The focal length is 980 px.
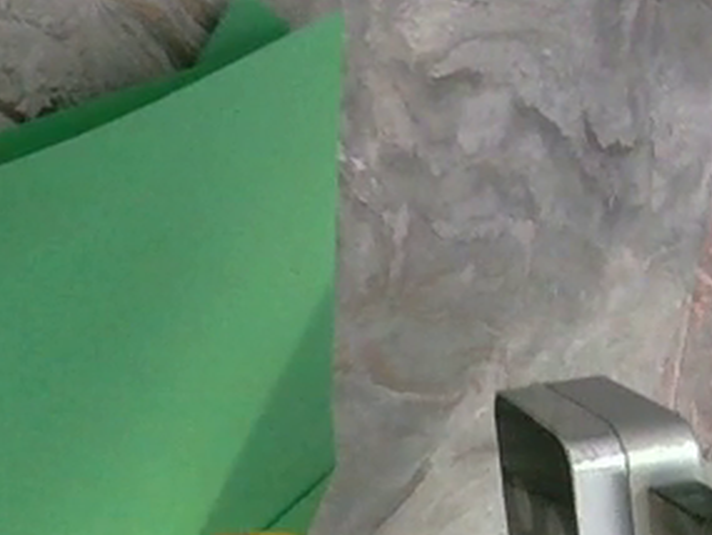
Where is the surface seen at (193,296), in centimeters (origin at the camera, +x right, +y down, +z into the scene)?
(-2.7, 0.5, 15.9)

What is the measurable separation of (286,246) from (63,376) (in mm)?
50

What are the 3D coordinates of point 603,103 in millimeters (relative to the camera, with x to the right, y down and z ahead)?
(69, -47, 286)

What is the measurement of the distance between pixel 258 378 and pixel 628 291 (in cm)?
19.1

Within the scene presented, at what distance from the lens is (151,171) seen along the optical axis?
144 mm

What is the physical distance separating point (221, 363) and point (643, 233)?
0.21 metres

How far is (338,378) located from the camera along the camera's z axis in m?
0.21

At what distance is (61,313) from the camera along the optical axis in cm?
13.8

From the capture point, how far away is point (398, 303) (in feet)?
0.73

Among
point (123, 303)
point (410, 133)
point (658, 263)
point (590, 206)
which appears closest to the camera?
point (123, 303)

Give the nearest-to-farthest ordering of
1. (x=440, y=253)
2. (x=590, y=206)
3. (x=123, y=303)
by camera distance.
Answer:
(x=123, y=303)
(x=440, y=253)
(x=590, y=206)

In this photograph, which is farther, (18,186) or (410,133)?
(410,133)

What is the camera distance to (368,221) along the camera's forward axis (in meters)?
0.20

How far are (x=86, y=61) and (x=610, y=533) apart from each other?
11.2cm

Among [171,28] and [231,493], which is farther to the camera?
[231,493]

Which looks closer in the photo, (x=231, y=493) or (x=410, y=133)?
(x=231, y=493)

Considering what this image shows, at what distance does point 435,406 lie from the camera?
0.25m

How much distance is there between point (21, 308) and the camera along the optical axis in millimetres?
132

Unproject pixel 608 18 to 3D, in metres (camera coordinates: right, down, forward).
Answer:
(0.068, -0.068, 0.276)

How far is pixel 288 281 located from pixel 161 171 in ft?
0.13

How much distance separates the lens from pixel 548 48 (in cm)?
25.1

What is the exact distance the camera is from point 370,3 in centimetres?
18.8

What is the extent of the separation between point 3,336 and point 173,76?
0.156 ft
